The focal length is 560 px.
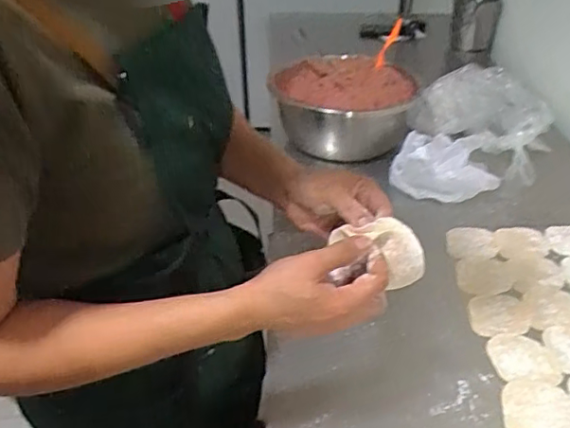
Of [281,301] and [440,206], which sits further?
[440,206]

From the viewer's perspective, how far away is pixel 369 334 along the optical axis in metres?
0.68

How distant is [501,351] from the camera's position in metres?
0.65

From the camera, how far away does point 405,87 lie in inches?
41.24

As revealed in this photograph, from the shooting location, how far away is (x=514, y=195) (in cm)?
88.8

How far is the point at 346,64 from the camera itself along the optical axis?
3.350 ft

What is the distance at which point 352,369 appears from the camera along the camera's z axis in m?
0.64

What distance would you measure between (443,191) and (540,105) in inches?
12.57

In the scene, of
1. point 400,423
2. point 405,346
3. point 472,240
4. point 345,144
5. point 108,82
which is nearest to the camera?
point 108,82

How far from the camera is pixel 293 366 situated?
0.65 m

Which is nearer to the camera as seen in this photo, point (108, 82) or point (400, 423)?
point (108, 82)

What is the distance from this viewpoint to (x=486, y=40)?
1.41 m

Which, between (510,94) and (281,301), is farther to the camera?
(510,94)

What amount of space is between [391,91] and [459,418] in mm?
627

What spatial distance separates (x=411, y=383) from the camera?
24.21 inches

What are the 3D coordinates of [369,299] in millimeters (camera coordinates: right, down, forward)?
(71, 71, 458)

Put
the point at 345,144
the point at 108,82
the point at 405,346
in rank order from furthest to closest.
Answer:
the point at 345,144
the point at 405,346
the point at 108,82

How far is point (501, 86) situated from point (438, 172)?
0.908ft

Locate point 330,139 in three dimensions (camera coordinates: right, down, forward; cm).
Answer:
(8.1, -13.0, 98.6)

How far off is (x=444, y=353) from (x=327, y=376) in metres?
0.14

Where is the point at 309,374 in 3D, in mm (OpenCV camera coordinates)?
(28, 188, 647)

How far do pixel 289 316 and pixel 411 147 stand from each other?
50.1 centimetres

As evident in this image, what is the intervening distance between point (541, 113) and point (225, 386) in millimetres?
740
